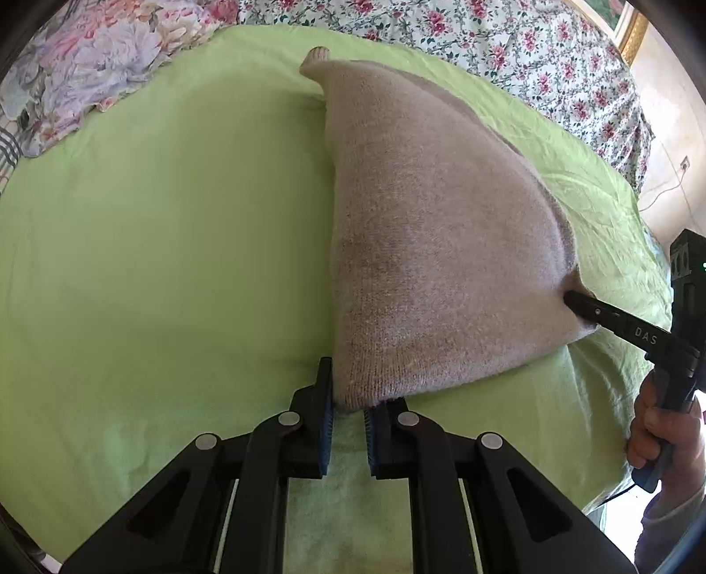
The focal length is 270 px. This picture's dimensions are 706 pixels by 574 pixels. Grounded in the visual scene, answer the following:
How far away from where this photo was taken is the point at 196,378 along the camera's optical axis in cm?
10.0

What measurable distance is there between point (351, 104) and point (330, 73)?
6.0 centimetres

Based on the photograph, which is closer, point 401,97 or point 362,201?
point 362,201

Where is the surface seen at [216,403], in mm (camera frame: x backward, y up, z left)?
(-98, -49, 58)

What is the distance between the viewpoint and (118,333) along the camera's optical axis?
0.10m

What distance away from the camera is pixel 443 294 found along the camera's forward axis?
0.12m

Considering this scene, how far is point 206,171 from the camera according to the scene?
6.32 inches

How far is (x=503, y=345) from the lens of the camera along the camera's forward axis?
12.4 cm

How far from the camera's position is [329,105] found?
0.508ft

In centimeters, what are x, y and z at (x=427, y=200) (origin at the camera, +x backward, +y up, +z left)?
(-12.6, 4.2, -3.7)

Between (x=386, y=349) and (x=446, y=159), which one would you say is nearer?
(x=386, y=349)

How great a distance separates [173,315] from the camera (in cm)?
11.0

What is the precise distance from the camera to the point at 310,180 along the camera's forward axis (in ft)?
0.59

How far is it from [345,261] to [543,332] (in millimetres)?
131

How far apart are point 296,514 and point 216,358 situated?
0.252ft

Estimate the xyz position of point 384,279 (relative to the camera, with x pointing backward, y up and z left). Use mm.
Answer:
(-109, 3, -13)

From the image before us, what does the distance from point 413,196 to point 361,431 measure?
110 mm

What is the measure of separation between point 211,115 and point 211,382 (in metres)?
0.24

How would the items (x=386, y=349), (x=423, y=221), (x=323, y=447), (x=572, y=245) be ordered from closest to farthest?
1. (x=323, y=447)
2. (x=386, y=349)
3. (x=423, y=221)
4. (x=572, y=245)

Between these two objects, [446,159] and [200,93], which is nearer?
[446,159]

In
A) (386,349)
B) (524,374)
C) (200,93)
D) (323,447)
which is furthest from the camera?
(200,93)

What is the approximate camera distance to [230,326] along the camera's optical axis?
4.58 inches

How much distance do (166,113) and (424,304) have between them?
0.30 metres
